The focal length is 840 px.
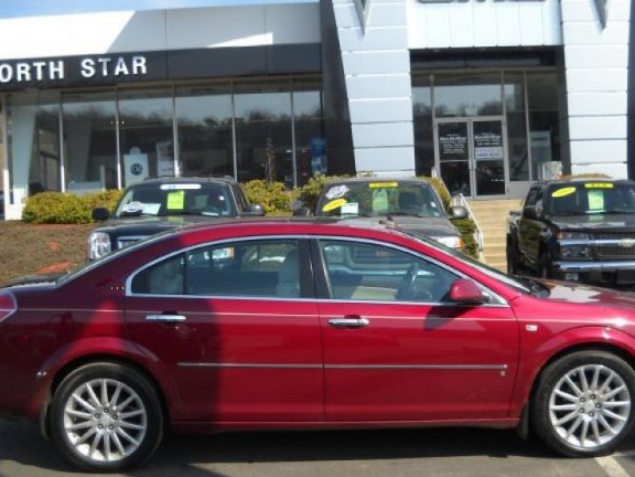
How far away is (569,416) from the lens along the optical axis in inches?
212

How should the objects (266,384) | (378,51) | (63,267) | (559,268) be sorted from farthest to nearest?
1. (378,51)
2. (63,267)
3. (559,268)
4. (266,384)

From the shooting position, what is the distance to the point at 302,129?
23.2 meters

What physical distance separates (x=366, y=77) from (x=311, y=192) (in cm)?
376

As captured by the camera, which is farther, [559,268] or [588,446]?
[559,268]

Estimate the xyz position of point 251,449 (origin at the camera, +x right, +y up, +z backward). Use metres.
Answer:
(-0.45, -1.46, -5.85)

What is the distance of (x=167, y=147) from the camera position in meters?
23.5

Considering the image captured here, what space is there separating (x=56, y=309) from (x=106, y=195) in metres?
15.0

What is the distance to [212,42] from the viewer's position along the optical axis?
21.6 metres

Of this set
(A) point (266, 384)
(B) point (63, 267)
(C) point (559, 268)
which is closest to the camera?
(A) point (266, 384)

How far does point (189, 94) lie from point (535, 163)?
9842 millimetres

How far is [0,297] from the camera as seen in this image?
5.55 metres

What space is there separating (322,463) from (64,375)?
176 cm

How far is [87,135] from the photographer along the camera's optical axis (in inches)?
931

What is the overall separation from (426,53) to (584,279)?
464 inches

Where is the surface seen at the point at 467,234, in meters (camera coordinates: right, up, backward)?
(2.40, 0.06, -13.37)

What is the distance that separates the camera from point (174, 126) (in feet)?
76.8

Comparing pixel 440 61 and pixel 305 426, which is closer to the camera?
pixel 305 426

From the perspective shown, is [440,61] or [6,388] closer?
[6,388]

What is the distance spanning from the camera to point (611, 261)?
10698 millimetres

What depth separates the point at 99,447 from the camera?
536cm

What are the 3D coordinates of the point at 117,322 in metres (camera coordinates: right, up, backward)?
(-1.26, -0.53, -5.32)

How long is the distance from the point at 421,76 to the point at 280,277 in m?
18.7
